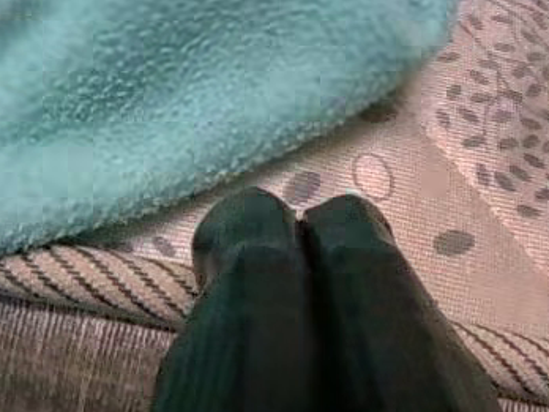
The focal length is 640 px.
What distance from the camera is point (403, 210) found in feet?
0.405

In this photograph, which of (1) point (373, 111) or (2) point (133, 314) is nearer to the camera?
(2) point (133, 314)

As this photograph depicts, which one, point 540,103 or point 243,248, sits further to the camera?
point 540,103

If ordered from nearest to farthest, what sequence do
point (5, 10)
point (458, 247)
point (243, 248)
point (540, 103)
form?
point (243, 248) → point (5, 10) → point (458, 247) → point (540, 103)

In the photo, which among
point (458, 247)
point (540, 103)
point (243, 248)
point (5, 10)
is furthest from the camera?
point (540, 103)

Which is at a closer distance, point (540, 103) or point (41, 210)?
point (41, 210)

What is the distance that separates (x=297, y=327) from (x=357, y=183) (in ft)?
0.196

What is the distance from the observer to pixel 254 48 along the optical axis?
0.108 metres

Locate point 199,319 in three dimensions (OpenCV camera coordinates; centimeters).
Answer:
(-0.8, 1.2, 7.0)

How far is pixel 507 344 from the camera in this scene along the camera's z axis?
115 millimetres

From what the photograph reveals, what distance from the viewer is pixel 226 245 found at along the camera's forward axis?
0.088m

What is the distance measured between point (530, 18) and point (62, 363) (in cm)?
13.0

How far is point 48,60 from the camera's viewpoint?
99mm

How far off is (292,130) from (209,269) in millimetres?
34

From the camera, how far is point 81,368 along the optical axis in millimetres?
105

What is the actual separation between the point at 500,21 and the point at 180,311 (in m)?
0.104

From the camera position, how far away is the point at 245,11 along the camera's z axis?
10.5 cm

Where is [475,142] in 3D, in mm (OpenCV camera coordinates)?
(41, -13, 135)

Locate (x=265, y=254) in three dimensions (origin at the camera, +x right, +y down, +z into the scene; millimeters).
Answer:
(-1, 6, 79)

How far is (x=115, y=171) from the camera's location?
0.101 meters

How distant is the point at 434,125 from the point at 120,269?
7.2 cm

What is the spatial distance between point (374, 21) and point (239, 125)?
0.034 m

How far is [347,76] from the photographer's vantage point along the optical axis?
4.66 inches
